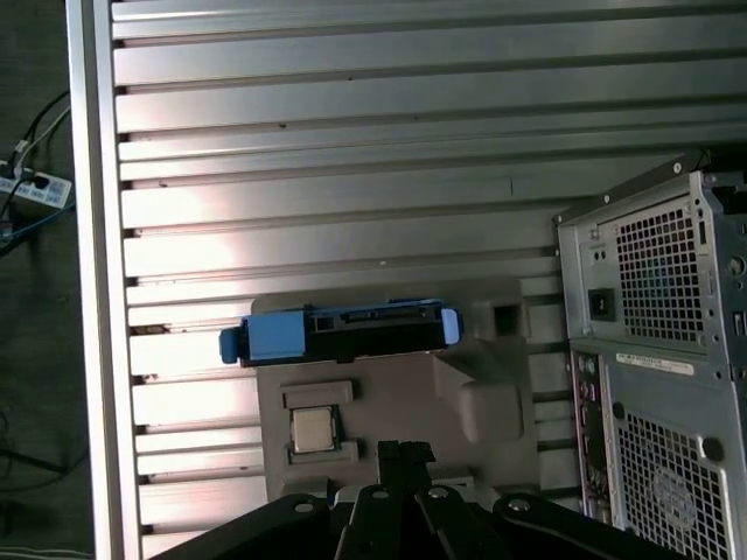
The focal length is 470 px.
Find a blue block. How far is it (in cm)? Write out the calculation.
Location: (276, 333)
Endpoints: (249, 337), (304, 333)
Size in the image = sqrt((304 - 249)^2 + (337 - 333)^2) = 55 px
Actual size: about 2.6 cm
Depth = focal length * actual size / size in the image = 470 * 2.6 / 55 = 22.2 cm
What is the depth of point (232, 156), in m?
0.383
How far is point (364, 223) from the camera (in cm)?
38.2
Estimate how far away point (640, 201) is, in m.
0.278
